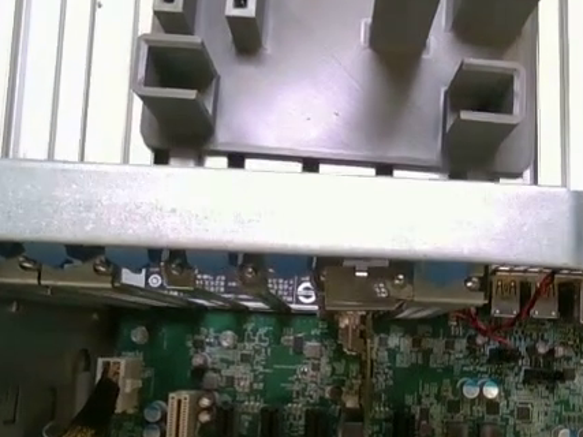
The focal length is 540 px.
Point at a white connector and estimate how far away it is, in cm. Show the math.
Pixel: (120, 369)
Opposite edges: (119, 357), (119, 413)
Size in pixels = 413 − 357 = 56 px
True size ≈ 2.4 cm
Depth = focal length × true size / size in pixels = 540 × 2.4 / 56 = 23.1 cm
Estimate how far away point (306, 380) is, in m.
0.255
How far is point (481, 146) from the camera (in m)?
0.273
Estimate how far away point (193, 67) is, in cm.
26.2
